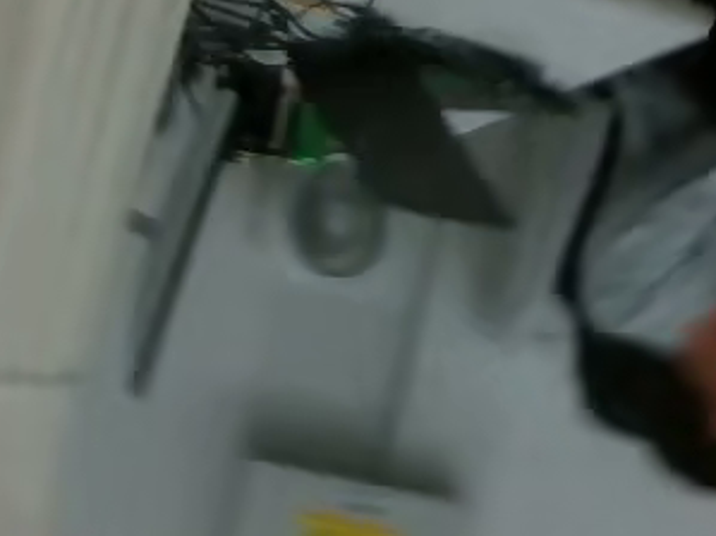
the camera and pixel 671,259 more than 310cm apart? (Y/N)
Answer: N
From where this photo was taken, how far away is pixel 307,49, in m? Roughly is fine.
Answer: 2.08m
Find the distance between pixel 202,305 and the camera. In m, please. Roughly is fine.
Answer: 3.46m
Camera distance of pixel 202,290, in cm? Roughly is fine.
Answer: 346cm
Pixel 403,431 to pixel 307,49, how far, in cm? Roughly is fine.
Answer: 161cm
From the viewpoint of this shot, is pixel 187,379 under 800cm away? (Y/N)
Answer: Y
